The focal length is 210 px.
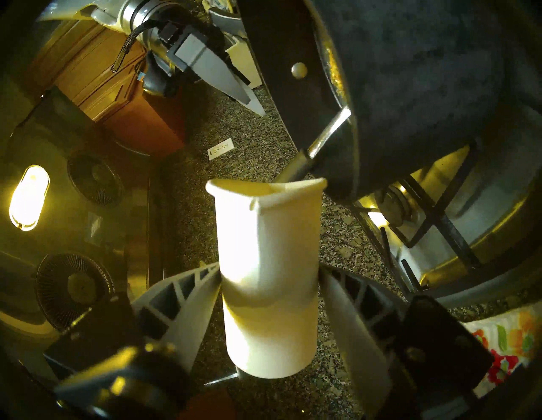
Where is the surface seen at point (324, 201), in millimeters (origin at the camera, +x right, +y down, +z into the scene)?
(151, -25, 563)

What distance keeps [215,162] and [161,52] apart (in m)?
0.576

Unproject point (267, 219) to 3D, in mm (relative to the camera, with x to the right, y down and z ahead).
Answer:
(-1, 3, 78)

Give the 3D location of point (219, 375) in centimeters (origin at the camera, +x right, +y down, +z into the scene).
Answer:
(-12.0, 38.6, 43.2)

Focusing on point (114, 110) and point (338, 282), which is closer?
point (338, 282)

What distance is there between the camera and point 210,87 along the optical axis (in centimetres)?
113.3

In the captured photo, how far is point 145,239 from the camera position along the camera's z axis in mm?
625

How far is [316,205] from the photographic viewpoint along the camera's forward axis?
0.091m

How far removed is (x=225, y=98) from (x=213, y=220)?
70.2 cm

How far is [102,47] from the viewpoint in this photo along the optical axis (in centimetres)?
98.6

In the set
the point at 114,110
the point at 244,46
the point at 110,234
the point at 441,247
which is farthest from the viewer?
the point at 244,46

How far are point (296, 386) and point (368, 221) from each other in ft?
1.221

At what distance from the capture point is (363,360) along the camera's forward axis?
61 mm

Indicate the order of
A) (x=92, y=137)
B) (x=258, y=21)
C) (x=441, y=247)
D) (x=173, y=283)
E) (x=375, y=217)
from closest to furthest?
1. (x=173, y=283)
2. (x=258, y=21)
3. (x=441, y=247)
4. (x=375, y=217)
5. (x=92, y=137)

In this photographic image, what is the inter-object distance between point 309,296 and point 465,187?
0.155 m

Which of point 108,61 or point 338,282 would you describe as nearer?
point 338,282

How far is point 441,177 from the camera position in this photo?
16.3 cm

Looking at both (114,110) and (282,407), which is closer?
(282,407)

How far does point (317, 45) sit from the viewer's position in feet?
0.508

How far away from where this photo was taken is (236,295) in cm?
9.6

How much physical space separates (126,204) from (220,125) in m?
0.514

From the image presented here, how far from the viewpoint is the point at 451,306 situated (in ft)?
0.737

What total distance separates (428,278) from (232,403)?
478mm
